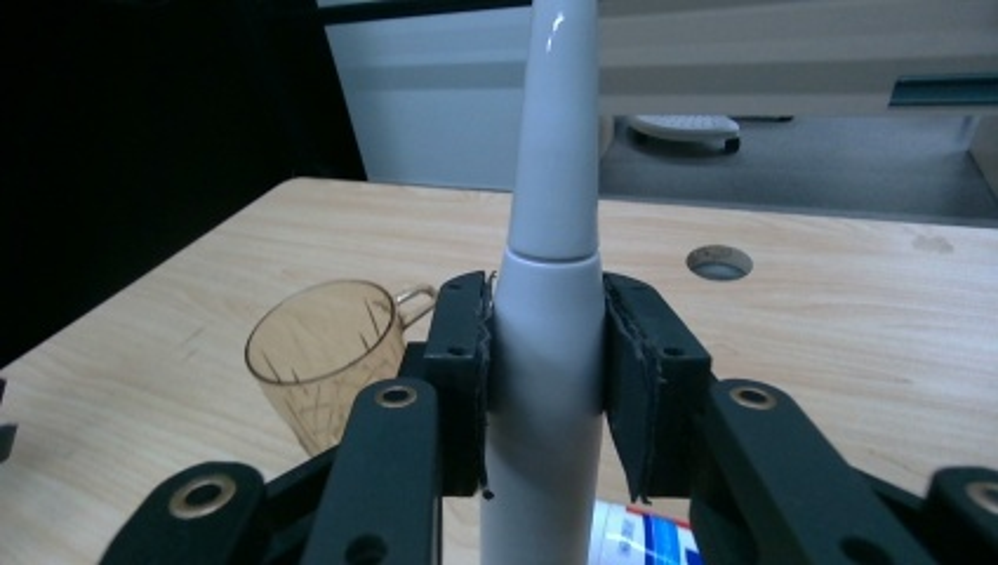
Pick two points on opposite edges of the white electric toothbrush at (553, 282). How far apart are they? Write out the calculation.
Real span: about 1.8 cm
Opposite edges: (500, 280), (601, 285)
Apparent span = sqrt((601 - 500)^2 + (285 - 280)^2) = 101 px
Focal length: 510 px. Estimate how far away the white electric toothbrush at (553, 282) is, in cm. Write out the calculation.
Distance from the camera = focal length * real span / apparent span = 510 * 1.8 / 101 = 9.1 cm
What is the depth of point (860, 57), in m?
1.128
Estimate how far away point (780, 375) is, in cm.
31.5
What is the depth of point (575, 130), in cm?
8.3
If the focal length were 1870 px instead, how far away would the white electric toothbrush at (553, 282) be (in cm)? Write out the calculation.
Distance from the camera = focal length * real span / apparent span = 1870 * 1.8 / 101 = 33.3 cm
